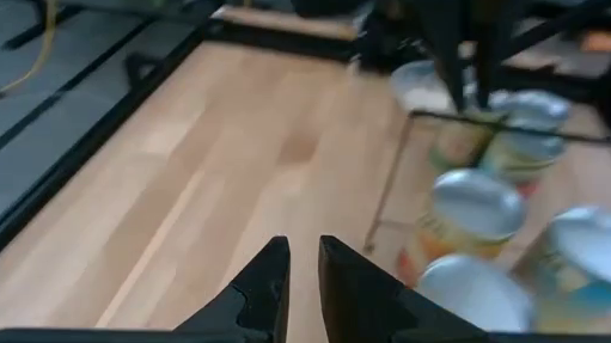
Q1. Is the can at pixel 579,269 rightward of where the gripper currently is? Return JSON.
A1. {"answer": true}

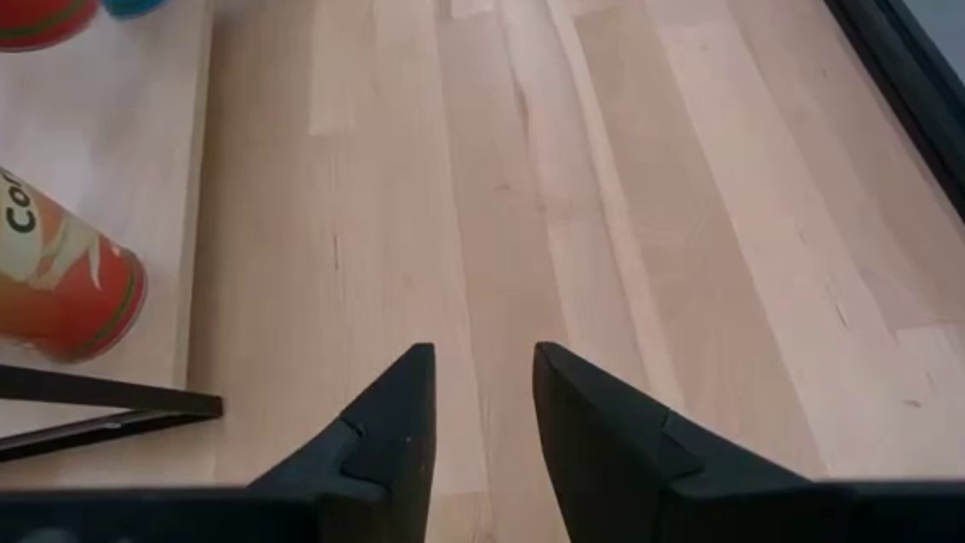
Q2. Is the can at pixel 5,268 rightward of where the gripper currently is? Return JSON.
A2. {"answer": false}

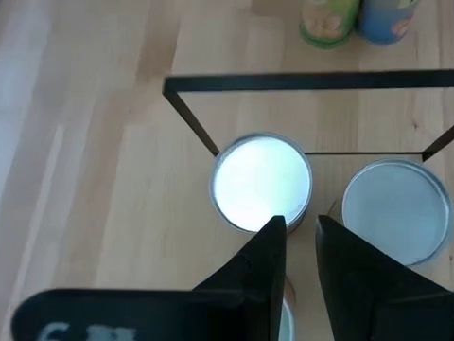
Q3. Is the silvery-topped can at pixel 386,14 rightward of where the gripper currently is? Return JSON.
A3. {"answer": true}

